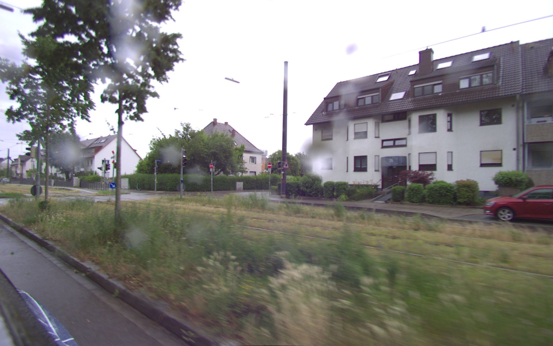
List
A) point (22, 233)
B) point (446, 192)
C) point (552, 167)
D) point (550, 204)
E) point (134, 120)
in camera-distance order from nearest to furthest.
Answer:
1. point (134, 120)
2. point (22, 233)
3. point (550, 204)
4. point (446, 192)
5. point (552, 167)

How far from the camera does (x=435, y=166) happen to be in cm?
2124

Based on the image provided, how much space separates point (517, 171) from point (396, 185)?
20.1ft

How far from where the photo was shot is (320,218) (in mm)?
11342

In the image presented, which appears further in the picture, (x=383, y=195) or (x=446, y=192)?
(x=383, y=195)

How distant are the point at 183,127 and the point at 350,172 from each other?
23.0 m

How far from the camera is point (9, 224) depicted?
8.02m

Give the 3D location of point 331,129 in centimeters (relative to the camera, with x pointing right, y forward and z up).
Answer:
(565, 2741, 393)

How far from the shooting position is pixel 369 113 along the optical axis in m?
24.0

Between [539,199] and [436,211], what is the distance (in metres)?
3.93

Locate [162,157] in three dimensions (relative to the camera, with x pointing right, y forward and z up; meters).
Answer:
(-14.56, 38.22, 1.82)

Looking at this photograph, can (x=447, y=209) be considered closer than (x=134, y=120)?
No

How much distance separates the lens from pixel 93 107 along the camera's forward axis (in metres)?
12.3

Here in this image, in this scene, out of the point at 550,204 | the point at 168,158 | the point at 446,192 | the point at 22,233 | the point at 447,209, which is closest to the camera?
the point at 22,233

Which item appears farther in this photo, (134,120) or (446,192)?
(446,192)

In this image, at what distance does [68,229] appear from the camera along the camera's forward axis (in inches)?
275

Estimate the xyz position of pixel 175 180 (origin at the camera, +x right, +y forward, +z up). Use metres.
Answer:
(-11.78, 35.04, -0.94)

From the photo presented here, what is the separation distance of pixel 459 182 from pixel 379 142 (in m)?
8.21

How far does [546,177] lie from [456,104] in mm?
6846

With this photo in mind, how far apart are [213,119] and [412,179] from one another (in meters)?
43.2

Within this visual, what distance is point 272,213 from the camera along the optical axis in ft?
42.4

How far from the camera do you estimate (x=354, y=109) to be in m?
25.6

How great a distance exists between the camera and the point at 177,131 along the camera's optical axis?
38330 millimetres
